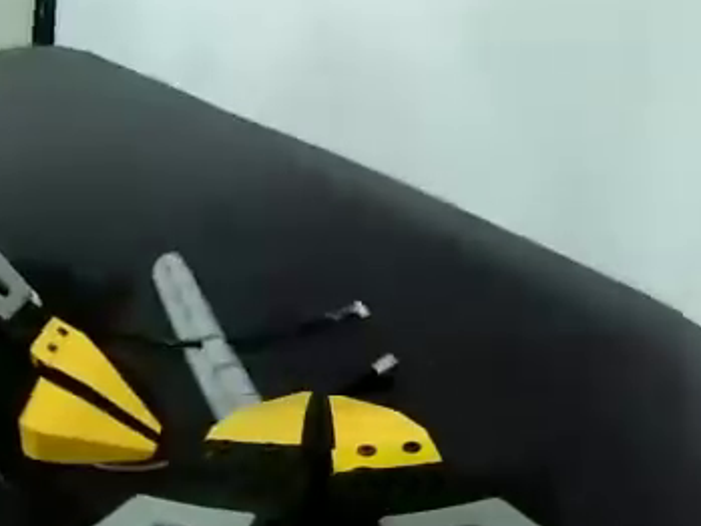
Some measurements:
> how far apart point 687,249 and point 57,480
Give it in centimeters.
Around 43.4 cm.
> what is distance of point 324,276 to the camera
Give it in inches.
Around 10.0 in.
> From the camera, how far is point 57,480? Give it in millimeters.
Around 112 mm.
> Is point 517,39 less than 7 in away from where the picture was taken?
No.
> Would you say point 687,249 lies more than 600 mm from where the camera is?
No.
